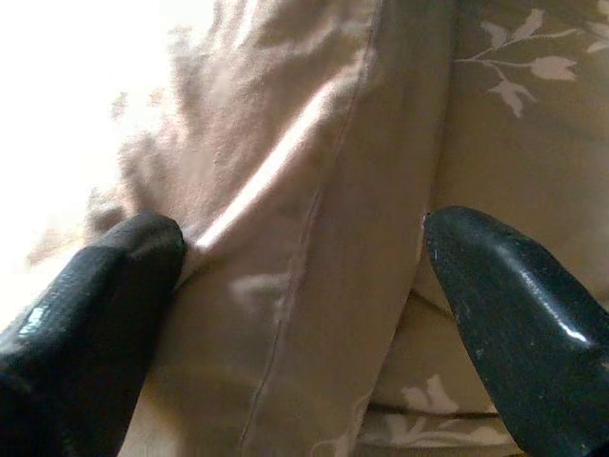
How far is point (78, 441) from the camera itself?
63 millimetres

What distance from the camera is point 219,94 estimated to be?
0.113 meters

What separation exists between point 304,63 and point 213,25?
3.1 cm

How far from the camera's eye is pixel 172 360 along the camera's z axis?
0.089 metres

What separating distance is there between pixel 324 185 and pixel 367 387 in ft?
0.212

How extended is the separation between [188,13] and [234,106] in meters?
0.035

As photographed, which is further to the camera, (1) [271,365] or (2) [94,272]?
(1) [271,365]

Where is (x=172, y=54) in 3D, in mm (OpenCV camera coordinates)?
(-40, -51, 116)

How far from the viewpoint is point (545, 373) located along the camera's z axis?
0.197 ft

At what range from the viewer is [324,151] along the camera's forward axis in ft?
0.353

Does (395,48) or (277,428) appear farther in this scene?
(395,48)

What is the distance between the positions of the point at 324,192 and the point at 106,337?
0.066 metres

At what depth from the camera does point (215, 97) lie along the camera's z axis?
0.371 feet

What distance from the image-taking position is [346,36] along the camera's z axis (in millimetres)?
120

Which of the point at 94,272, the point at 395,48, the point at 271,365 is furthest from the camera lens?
the point at 395,48

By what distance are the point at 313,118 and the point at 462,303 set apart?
6.2 cm

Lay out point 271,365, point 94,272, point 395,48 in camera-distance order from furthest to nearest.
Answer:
1. point 395,48
2. point 271,365
3. point 94,272

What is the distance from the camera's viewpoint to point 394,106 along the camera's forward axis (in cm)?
13.0

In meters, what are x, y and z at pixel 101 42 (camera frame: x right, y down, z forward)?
(-0.066, -0.059, 0.123)

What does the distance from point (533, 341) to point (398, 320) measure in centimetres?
7.1

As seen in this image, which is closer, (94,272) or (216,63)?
(94,272)

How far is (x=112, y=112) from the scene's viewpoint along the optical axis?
0.370 feet

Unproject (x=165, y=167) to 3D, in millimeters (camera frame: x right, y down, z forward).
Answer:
(-39, -16, 106)
